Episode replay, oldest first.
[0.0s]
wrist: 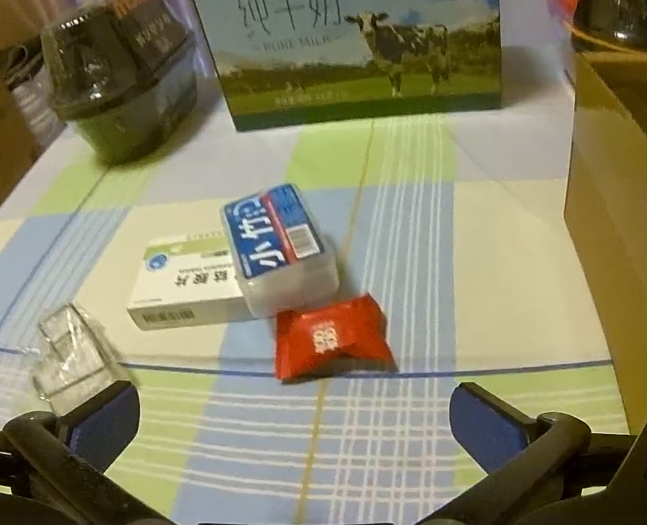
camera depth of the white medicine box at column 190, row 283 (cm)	32.6
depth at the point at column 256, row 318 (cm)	32.8
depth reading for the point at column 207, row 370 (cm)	30.5
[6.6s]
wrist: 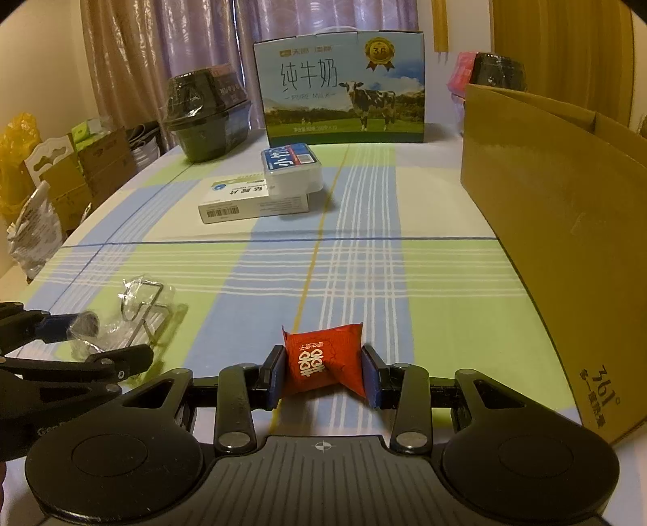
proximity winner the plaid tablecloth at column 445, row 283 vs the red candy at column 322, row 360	red candy
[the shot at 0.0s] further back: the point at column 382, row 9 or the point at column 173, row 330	point at column 382, row 9
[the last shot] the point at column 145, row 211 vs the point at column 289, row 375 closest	point at column 289, row 375
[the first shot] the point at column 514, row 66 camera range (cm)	52.3
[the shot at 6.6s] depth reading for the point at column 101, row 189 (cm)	91.4
